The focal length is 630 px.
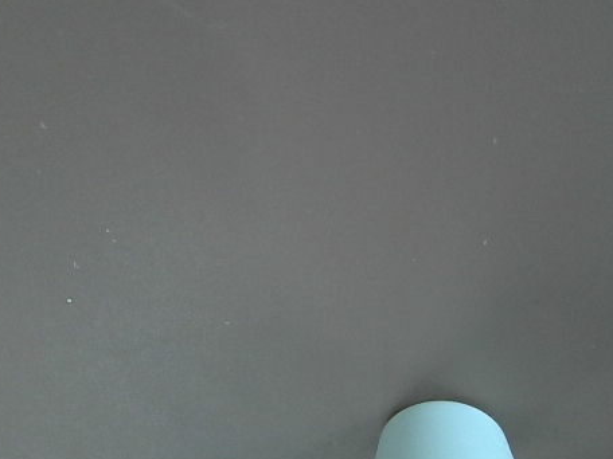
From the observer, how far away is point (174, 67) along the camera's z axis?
0.730 ft

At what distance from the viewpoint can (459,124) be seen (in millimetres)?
217

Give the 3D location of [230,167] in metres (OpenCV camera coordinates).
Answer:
(-0.029, -0.024, 0.238)

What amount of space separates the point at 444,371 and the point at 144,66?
0.175m

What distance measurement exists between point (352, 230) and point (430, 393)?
0.090 meters

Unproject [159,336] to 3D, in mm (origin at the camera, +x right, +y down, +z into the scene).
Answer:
(-67, 48, 285)

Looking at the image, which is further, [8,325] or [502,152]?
[8,325]

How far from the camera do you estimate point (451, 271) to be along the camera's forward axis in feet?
0.810

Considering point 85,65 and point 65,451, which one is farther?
point 65,451

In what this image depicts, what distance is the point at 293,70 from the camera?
0.711ft

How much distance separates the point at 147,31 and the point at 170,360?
148 millimetres

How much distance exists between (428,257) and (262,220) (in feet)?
0.219

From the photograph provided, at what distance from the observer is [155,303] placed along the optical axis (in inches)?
10.86

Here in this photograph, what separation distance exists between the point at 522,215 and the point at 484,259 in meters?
0.023

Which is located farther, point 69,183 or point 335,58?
point 69,183

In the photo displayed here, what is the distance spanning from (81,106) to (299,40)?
0.086 meters

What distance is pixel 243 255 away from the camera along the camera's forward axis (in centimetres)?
25.7

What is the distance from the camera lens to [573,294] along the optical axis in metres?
0.244

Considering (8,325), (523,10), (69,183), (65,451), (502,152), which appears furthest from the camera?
(65,451)

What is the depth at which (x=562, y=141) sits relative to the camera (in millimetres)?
215

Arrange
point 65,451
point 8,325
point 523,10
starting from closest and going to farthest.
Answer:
point 523,10, point 8,325, point 65,451

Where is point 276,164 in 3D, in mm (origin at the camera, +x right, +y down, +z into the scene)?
(-11, -24, 235)

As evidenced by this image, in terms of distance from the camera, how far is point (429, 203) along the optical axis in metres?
0.233
